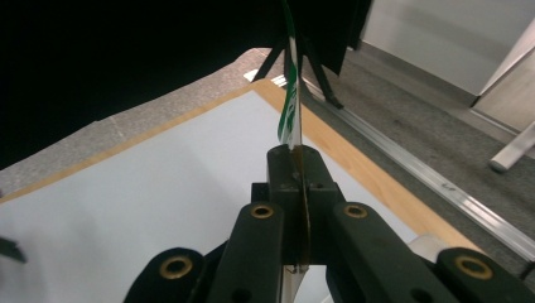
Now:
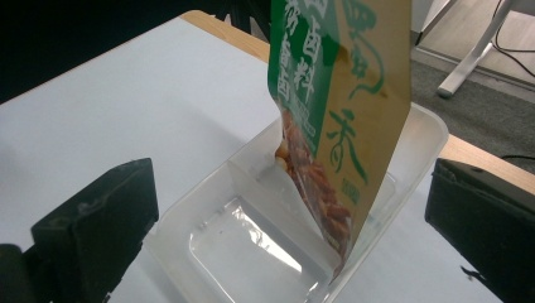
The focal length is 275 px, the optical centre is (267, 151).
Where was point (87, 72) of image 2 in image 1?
[164, 144]
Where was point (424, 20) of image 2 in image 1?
[485, 84]
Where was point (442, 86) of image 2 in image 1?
[495, 159]
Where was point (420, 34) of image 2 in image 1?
[478, 97]
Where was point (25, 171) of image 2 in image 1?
[103, 254]
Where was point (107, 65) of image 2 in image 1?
[183, 138]
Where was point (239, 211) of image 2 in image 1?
out of view
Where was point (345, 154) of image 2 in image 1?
out of view
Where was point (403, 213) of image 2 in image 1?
out of view
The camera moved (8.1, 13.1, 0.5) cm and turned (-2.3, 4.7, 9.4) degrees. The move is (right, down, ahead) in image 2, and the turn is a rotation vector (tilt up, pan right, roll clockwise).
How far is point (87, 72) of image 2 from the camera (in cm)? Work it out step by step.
In image 1: (164, 144)
Lens distortion: small
Without the rotation = (164, 144) rotated by (2.3, -4.7, -9.4) degrees = (137, 152)
Parallax in y = 152 − 72 = 80 px
Pixels from centre = 152 − 151 = 1 px
Depth = (focal length × move down − pixels from centre × move ahead) ÷ parallax = (275 × 13.1 − 1 × 0.5) ÷ 80 = (3602.5 − 0.5) ÷ 80 = 3602 ÷ 80 = 45.0 cm
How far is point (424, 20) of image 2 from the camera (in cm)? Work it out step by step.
In image 1: (485, 84)
Lens distortion: small
Without the rotation = (485, 84) rotated by (2.3, -4.7, -9.4) degrees = (439, 45)
Parallax in y = 45 − 20 = 25 px
Pixels from centre = 45 − 151 = -106 px
Depth = (focal length × move down − pixels from centre × move ahead) ÷ parallax = (275 × 13.1 − (-106) × 0.5) ÷ 25 = (3602.5 − (-53)) ÷ 25 = 3655.5 ÷ 25 = 146.2 cm
